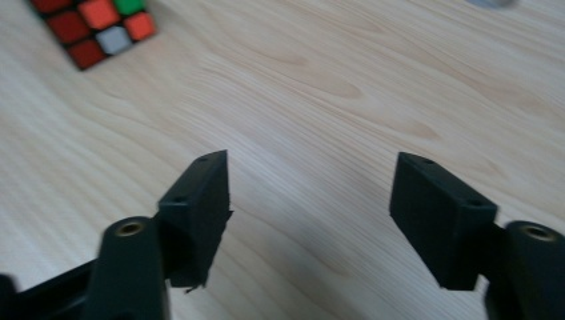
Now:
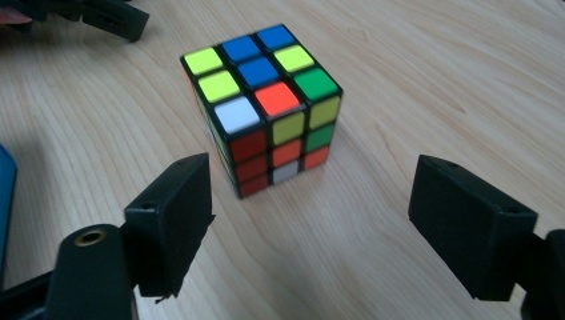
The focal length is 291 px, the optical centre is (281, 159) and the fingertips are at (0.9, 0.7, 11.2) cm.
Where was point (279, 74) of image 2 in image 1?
out of view
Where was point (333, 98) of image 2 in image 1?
out of view
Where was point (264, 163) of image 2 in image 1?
[80, 23]
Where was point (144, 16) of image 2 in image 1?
out of view
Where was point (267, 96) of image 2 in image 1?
out of view
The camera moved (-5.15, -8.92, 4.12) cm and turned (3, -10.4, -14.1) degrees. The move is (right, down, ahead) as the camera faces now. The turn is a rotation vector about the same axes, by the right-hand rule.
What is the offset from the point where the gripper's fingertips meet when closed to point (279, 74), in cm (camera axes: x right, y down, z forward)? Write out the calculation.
Same point in image 1: out of view, so can't triangulate
Depth ~ 12.8 cm
Right of the camera = (x - centre x) * depth / focal length = (279 - 281) * 12.8 / 291 = -0.1 cm
Down from the camera = (y - centre y) * depth / focal length = (74 - 159) * 12.8 / 291 = -3.7 cm
Offset = (right, down, depth) - fingertips = (-0.1, -3.7, 12.8) - (0.9, 0.7, 11.2) = (-1.0, -4.4, 1.6) cm
Between the fingers? no
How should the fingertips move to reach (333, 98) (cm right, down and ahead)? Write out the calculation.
Same point in image 1: out of view, so can't triangulate
Depth ~ 12.3 cm
Right of the camera = (x - centre x) * depth / focal length = (333 - 281) * 12.3 / 291 = 2.2 cm
Down from the camera = (y - centre y) * depth / focal length = (98 - 159) * 12.3 / 291 = -2.6 cm
Offset = (right, down, depth) - fingertips = (2.2, -2.6, 12.3) - (0.9, 0.7, 11.2) = (1.3, -3.3, 1.1) cm
Between the fingers? no
